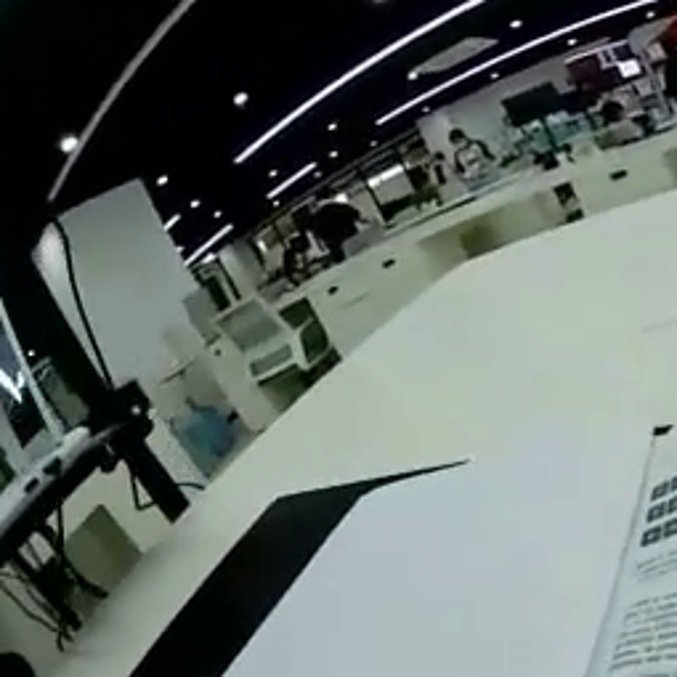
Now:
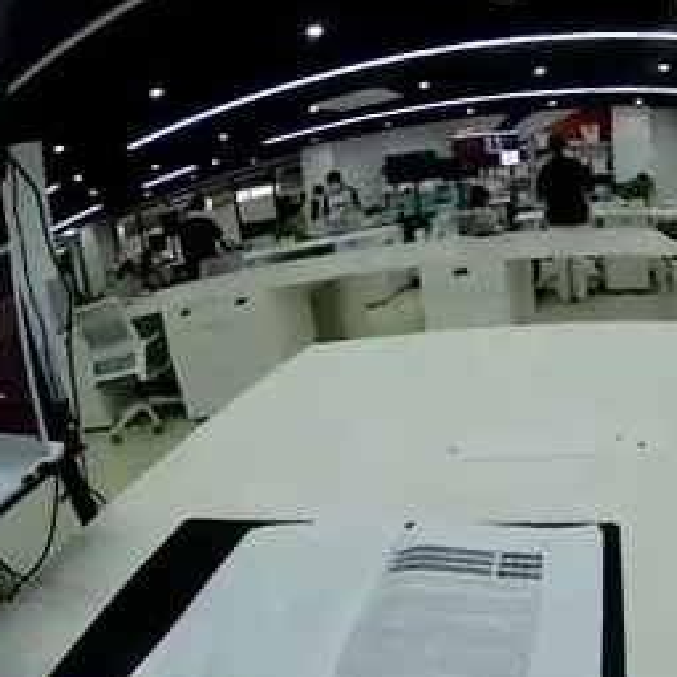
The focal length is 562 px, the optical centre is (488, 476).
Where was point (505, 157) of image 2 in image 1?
[625, 69]
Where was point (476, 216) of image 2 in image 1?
[614, 131]
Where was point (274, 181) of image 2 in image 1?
[401, 159]
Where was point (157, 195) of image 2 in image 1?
[287, 201]
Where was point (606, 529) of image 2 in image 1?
out of view
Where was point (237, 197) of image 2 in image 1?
[369, 184]
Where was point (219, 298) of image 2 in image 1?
[365, 266]
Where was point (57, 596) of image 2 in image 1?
[103, 643]
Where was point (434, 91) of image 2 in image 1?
[528, 28]
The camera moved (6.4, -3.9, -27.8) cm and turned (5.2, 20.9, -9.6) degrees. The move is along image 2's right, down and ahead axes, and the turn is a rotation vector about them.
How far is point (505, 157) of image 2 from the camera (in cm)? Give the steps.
In image 1: (625, 69)
Lens distortion: too large to triangulate
Depth by eye: about 463.7 cm
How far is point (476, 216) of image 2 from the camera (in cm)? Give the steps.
In image 1: (614, 131)
Lens distortion: too large to triangulate
Depth by eye: about 390.3 cm
